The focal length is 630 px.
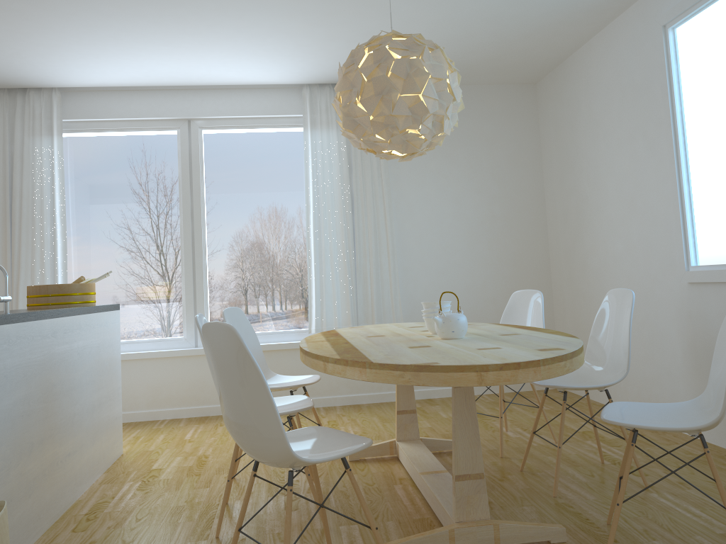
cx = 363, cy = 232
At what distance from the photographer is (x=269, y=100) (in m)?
5.35

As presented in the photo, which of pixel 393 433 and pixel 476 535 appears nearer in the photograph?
pixel 476 535

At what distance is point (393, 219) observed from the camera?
17.5 ft

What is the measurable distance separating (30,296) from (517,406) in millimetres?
3451

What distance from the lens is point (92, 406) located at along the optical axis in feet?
11.2

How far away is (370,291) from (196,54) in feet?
7.50

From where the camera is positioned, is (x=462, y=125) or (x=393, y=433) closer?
(x=393, y=433)

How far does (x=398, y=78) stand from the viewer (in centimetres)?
282

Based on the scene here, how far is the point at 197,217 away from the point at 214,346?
3447 millimetres

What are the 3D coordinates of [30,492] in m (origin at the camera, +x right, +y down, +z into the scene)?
(-1.36, 1.07, 2.58)

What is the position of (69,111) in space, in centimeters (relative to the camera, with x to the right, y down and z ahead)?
(-240, -99, 514)

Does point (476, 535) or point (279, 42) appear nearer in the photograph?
point (476, 535)

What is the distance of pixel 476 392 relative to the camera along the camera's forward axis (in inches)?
210

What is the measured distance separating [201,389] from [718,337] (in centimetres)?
390

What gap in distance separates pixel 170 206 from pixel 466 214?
2.52 metres

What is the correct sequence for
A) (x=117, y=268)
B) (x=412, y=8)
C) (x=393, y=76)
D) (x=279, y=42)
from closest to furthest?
(x=393, y=76), (x=412, y=8), (x=279, y=42), (x=117, y=268)

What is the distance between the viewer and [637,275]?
4166 mm

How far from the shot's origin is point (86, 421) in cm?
332

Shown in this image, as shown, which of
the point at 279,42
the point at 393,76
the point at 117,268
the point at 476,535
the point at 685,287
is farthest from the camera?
the point at 117,268

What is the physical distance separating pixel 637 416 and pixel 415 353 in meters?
0.84

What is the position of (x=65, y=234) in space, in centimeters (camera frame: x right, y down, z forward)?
(-239, 1, 503)

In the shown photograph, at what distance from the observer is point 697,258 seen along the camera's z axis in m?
3.57

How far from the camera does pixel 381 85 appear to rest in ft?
9.24
